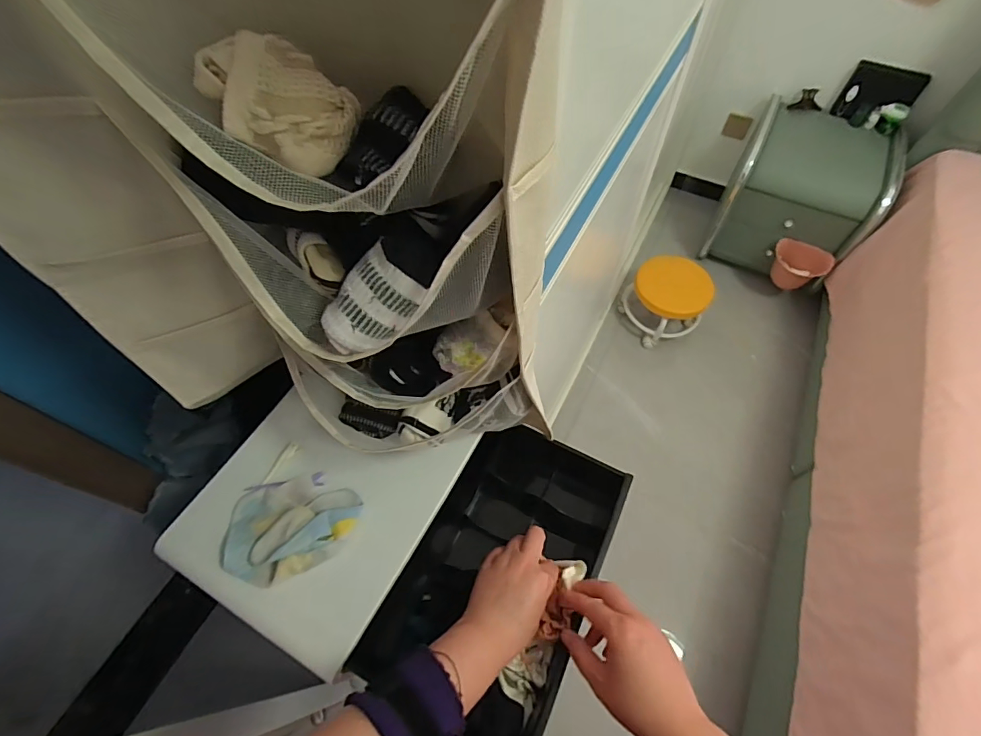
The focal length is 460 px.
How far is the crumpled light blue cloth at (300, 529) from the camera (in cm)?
49.1
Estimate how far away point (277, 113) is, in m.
0.229
